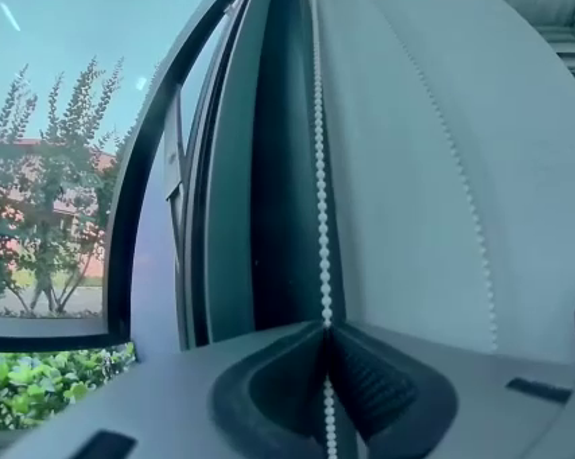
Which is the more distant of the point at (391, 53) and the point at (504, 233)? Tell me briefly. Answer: That would be the point at (391, 53).
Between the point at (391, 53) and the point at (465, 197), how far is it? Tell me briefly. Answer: approx 15.4 cm
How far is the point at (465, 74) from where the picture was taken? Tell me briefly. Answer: The camera is 9.6 cm from the point at (465, 74).
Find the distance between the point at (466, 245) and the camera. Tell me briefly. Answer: Depth: 9.4 cm.
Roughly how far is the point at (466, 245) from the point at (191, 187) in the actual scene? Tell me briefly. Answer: About 17.0 cm apart.
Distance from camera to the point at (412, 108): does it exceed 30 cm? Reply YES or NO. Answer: NO
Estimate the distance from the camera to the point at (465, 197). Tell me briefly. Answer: I'd estimate 9.7 cm.
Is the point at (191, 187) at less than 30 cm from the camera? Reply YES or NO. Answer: YES
